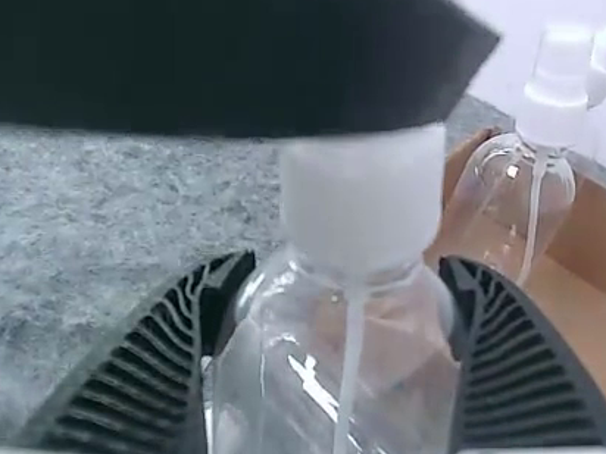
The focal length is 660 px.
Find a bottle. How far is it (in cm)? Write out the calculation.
Location: (334, 372)
Opposite edges: (236, 304), (453, 304)
Span in pixels = 453 - 236 = 217 px
Physical span ≈ 3.6 cm
Distance = focal length * physical span / span in pixels = 660 * 3.6 / 217 = 10.9 cm
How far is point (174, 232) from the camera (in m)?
0.30
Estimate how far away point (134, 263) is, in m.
0.28
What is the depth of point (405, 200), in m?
0.10
